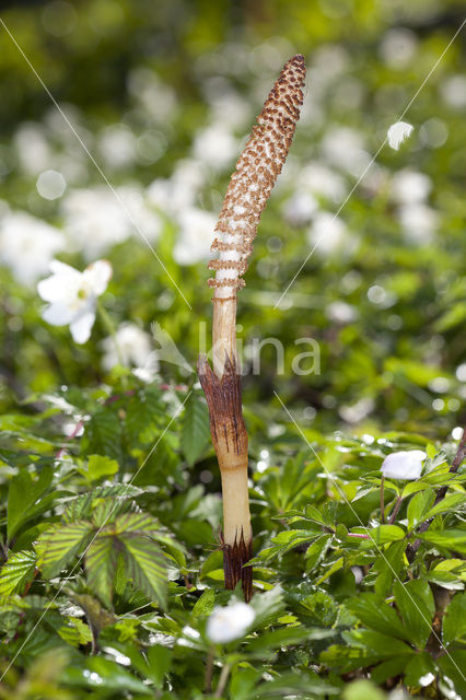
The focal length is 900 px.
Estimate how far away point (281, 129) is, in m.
0.331
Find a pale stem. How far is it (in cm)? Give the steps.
Location: (223, 333)
Opposite edges: (217, 290), (220, 377)
Size in pixels = √((220 - 217)² + (377 - 290)²) = 87 px
True size ≈ 3.3 cm
Depth = focal length · true size / size in pixels = 900 · 3.3 / 87 = 34.1 cm
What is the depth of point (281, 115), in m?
0.331
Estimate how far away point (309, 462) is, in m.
0.428
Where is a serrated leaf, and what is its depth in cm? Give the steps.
Location: (98, 492)
Opposite edges: (63, 513), (135, 486)
Size in pixels = √((135 - 63)² + (513 - 486)²) = 77 px
True size ≈ 2.9 cm
Depth = focal length · true size / size in pixels = 900 · 2.9 / 77 = 33.9 cm
